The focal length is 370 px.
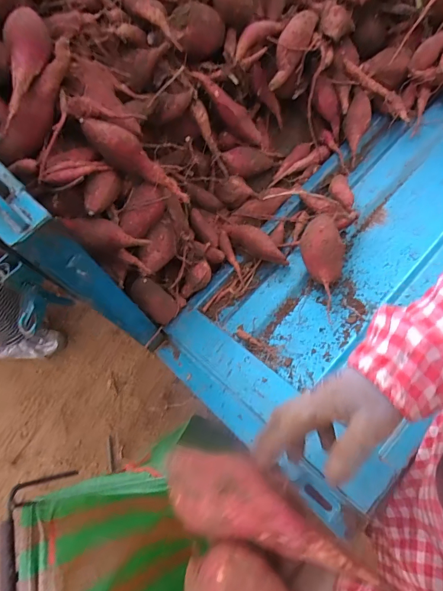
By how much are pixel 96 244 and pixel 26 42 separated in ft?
0.901

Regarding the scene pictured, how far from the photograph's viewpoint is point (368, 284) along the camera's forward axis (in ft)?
2.004

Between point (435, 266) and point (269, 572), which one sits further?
point (435, 266)

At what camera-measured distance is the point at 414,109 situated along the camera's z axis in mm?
749

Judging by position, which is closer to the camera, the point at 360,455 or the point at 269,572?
the point at 360,455

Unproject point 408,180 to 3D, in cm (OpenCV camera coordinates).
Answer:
(34.7, -21.2, 69.1)

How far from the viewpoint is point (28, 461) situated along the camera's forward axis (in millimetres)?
1212

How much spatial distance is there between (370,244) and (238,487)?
46.9 cm

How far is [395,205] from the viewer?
2.224 ft

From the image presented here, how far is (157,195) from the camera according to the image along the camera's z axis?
0.587 m

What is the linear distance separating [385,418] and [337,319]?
31.1cm

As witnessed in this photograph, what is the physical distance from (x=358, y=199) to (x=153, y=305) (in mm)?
417

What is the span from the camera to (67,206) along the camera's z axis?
0.561m

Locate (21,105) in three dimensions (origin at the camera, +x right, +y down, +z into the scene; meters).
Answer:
(-0.259, -0.246, 0.483)

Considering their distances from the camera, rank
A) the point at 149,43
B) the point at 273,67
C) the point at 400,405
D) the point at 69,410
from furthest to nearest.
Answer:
the point at 69,410 → the point at 273,67 → the point at 149,43 → the point at 400,405

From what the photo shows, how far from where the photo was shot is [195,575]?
1.219ft

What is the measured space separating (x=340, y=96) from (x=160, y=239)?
0.481 metres

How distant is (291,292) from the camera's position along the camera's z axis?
0.644 m

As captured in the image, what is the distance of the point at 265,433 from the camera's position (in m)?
0.349

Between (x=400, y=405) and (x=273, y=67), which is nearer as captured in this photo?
(x=400, y=405)

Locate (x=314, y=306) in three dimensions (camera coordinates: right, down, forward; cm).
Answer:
(15.4, 1.8, 62.0)

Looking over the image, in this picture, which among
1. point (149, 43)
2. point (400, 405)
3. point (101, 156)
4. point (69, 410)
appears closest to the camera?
point (400, 405)

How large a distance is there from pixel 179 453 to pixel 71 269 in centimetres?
23.0
